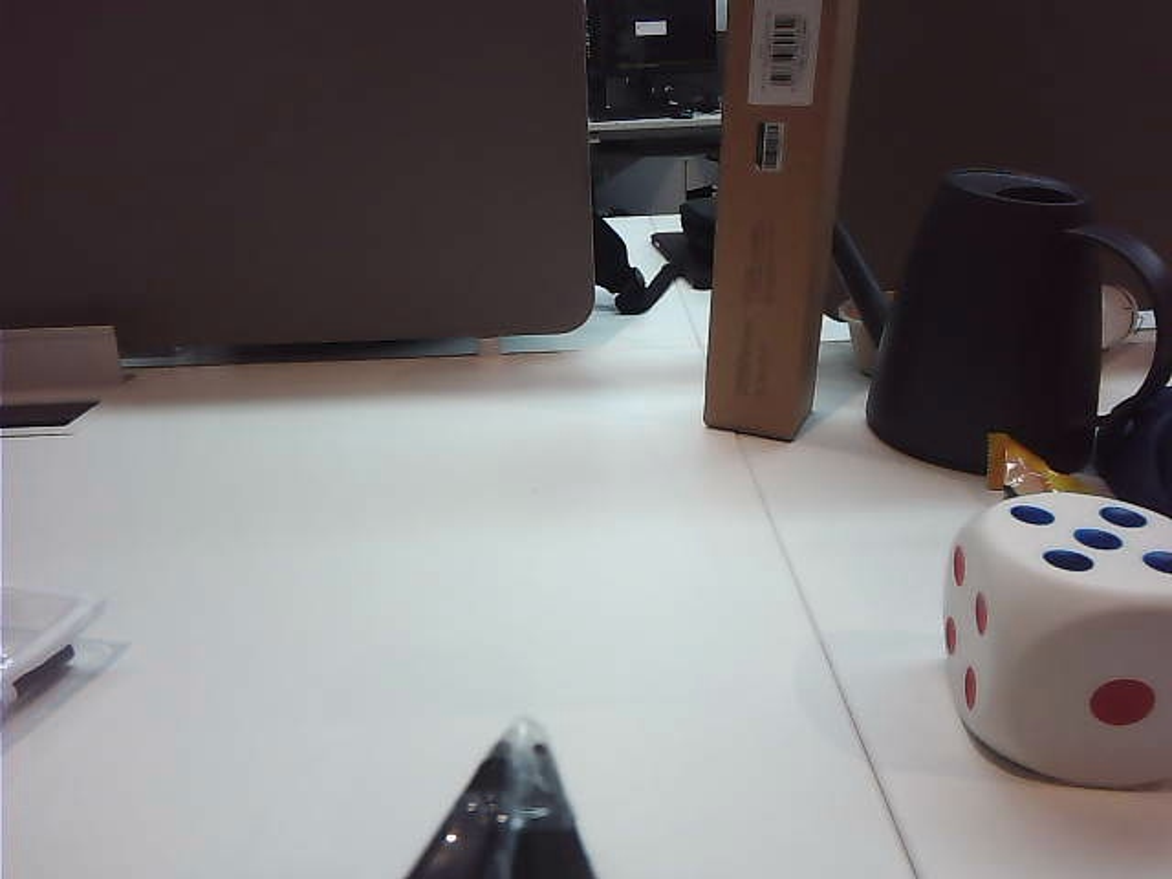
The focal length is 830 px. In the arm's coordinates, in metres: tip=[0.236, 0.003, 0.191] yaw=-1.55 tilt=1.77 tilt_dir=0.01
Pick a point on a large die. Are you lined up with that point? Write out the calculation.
Large die: pixel (1063, 632)
Where the gripper would land, going straight down: below the image
Gap right in the image ≈ 0.160 m
Gap up in the image ≈ 0.174 m
Image right, in the arm's axes = (cos(yaw), sin(yaw)) = (cos(-1.55), sin(-1.55)) = (0.021, -1.000)
Image up, in the arm's axes = (-sin(yaw), cos(yaw)) = (1.000, 0.021)
Move = gap right · image right + gap up · image up = 0.160 · (0.021, -1.000) + 0.174 · (1.000, 0.021) = (0.177, -0.156) m
Goal = tip + move = (0.236, 0.003) + (0.177, -0.156) = (0.413, -0.153) m
Distance to move = √(0.177² + (-0.156)²) = 0.236 m
Lined up (within 0.02 m)? 0.236 ≥ 0.02, so no
